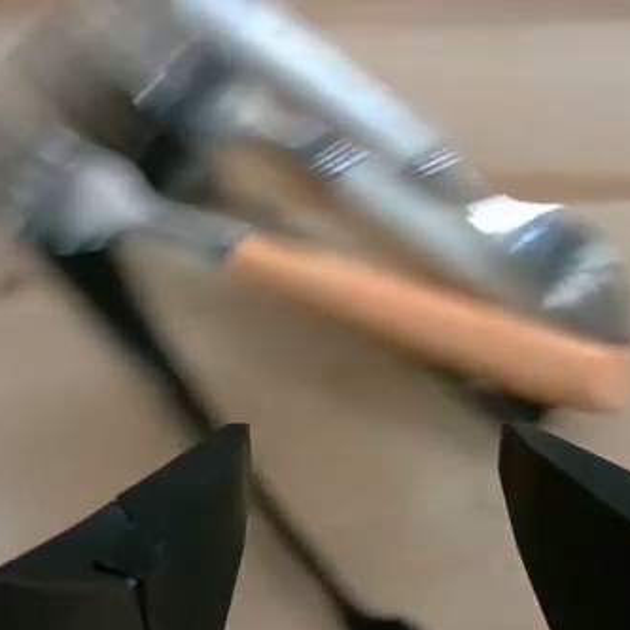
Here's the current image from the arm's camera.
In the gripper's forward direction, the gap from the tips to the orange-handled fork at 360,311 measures 56 mm.
